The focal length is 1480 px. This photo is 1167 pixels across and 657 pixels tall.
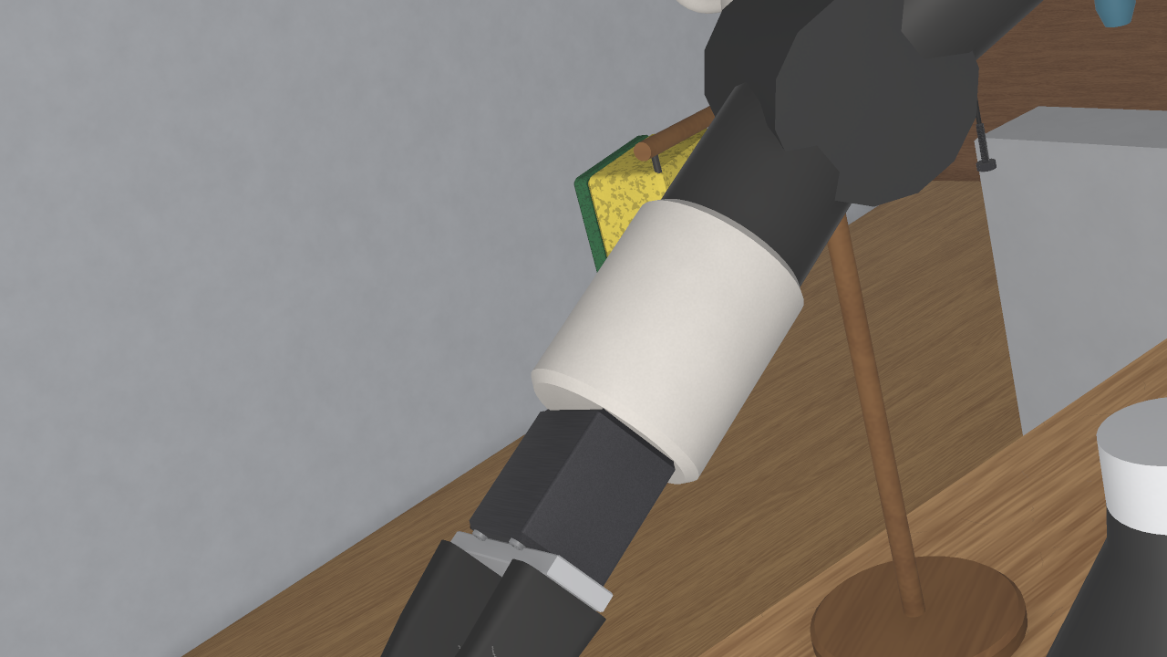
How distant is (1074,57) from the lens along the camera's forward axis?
3.899 meters

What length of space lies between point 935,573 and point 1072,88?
11.178 ft

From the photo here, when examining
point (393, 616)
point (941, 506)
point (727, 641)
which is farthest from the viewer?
point (393, 616)

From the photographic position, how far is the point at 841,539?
8.711 feet

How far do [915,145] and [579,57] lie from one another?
10.008 feet

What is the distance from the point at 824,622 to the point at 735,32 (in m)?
0.411

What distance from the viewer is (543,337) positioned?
11.320ft

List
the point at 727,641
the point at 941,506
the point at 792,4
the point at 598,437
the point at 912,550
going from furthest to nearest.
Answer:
the point at 941,506 → the point at 727,641 → the point at 912,550 → the point at 792,4 → the point at 598,437

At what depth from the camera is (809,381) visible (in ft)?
10.849

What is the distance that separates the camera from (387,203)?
311.4 centimetres

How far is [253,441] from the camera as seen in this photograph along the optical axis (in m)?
2.942

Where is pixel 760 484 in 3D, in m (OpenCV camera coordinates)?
(0.351, 0.307, 2.924)

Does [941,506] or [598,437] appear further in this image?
[941,506]

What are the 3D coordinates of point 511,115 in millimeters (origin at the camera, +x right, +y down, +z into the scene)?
(-163, -478, 3323)

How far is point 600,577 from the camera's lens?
41.6 cm

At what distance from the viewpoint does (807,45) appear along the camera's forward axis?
17.25 inches

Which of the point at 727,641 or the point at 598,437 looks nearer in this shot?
the point at 598,437

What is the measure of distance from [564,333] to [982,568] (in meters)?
0.449

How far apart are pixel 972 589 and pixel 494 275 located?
2.586m

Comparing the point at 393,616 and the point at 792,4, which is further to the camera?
the point at 393,616

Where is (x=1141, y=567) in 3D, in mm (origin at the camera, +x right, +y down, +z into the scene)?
(115, 49, 304)

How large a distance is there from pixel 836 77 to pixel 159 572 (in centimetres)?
260.0

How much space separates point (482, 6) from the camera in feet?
10.632
